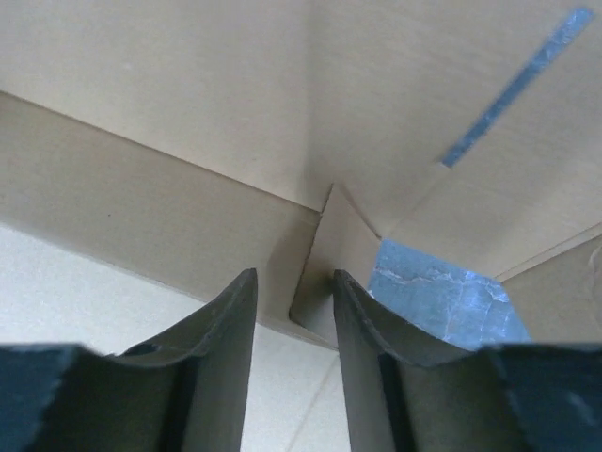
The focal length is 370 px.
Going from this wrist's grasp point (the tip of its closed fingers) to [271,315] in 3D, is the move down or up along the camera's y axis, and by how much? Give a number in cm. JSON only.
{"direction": "down", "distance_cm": 1.9}

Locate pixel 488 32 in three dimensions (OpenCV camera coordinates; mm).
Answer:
(51, -53, 98)

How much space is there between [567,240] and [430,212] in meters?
0.057

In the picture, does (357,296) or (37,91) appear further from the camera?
(37,91)

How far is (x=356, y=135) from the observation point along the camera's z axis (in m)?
0.140

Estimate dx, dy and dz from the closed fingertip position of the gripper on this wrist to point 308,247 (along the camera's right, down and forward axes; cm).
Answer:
(0.7, -1.1, 2.9)

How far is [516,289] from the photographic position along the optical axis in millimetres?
182

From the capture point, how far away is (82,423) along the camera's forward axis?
0.116ft

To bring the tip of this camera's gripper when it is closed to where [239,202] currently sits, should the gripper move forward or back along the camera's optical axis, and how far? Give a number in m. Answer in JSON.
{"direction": "forward", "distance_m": 0.031}

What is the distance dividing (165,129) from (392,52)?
0.348ft

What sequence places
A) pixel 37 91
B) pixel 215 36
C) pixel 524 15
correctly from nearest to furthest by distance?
pixel 524 15, pixel 215 36, pixel 37 91

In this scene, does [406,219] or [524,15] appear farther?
[406,219]

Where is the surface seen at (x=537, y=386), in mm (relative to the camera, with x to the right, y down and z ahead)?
(21, 14, 31)

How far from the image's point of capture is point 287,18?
0.110 meters

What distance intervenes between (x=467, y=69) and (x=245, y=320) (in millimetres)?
103

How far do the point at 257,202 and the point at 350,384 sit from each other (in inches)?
4.06

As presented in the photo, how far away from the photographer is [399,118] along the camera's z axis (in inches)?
5.07

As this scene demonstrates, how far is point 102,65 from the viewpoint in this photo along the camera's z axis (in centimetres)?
14.5

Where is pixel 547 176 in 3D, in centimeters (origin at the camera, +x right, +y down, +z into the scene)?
(8.9, -1.8, 13.1)

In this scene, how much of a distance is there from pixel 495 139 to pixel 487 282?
11.7 centimetres

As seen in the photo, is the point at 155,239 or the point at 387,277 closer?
the point at 155,239

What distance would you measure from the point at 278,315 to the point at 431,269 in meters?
0.098

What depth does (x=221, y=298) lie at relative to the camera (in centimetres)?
11.1

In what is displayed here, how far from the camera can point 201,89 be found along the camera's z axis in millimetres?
142

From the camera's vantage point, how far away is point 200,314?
3.87 inches

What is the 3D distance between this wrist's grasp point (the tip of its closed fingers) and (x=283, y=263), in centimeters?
2.5

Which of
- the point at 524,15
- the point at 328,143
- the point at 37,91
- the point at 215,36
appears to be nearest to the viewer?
the point at 524,15
